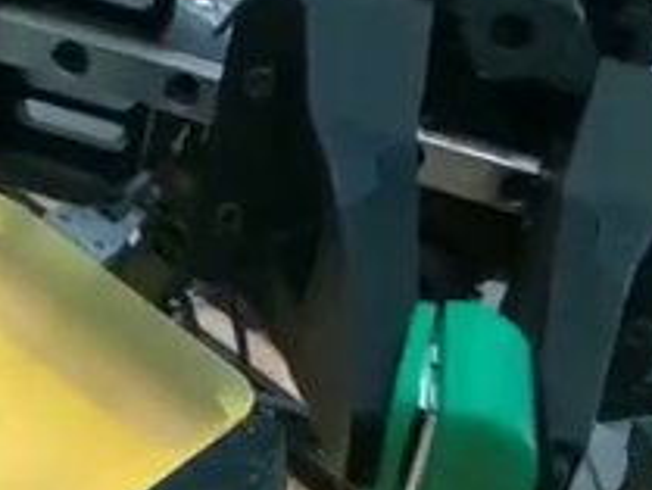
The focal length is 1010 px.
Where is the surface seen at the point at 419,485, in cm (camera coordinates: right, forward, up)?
(1.0, 10.9, -2.6)

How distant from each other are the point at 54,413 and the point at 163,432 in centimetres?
6.2

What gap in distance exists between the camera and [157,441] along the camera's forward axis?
1.873 ft

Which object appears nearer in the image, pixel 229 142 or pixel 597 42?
pixel 229 142

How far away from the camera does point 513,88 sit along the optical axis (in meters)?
0.177

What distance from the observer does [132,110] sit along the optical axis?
0.625 ft

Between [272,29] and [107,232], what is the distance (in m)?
0.598

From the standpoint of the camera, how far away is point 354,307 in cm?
12.5

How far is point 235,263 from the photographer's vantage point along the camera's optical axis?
0.175m

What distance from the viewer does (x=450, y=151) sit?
17.8 centimetres

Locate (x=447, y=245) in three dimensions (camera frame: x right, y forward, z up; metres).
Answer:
(0.023, 0.191, 0.000)

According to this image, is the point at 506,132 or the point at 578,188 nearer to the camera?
the point at 578,188

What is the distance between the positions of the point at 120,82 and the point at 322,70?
4.8 cm

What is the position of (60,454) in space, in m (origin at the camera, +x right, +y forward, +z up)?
(-0.137, 0.522, -0.108)

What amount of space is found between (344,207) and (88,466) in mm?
430

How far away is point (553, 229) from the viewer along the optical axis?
0.480 feet

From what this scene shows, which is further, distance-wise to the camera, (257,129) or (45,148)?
(45,148)

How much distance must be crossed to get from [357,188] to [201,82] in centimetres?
5.4

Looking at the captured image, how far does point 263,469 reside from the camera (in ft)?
0.296

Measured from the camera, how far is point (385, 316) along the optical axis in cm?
12.4
